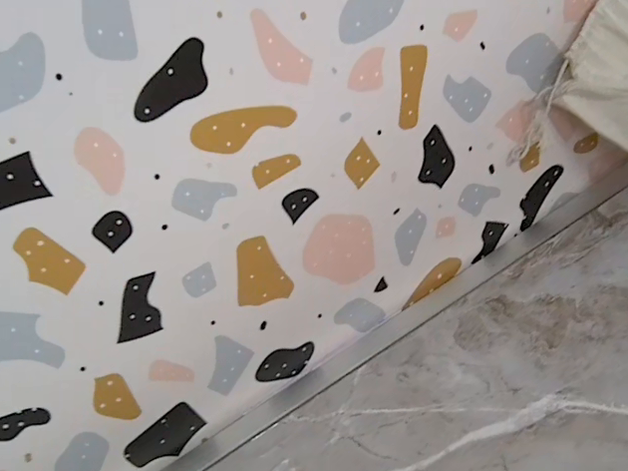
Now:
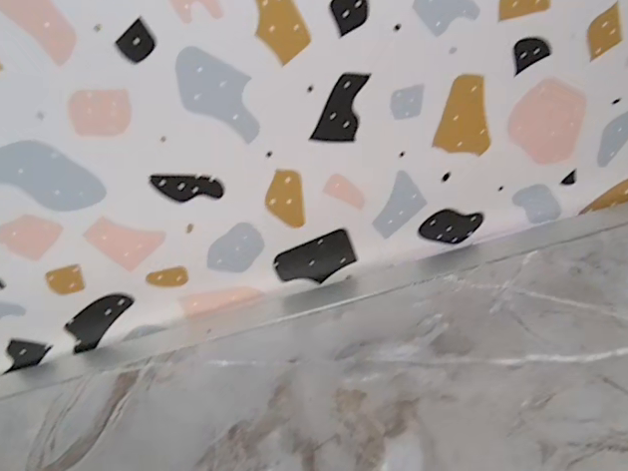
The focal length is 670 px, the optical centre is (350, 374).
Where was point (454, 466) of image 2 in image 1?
out of view
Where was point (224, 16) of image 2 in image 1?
out of view
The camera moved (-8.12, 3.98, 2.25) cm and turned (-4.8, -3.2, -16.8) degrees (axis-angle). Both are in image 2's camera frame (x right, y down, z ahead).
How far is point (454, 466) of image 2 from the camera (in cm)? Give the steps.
Same point in image 1: out of view, so can't triangulate
Depth ≈ 35.0 cm
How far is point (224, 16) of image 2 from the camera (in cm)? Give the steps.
Same point in image 1: out of view, so can't triangulate
Depth ≈ 33.8 cm
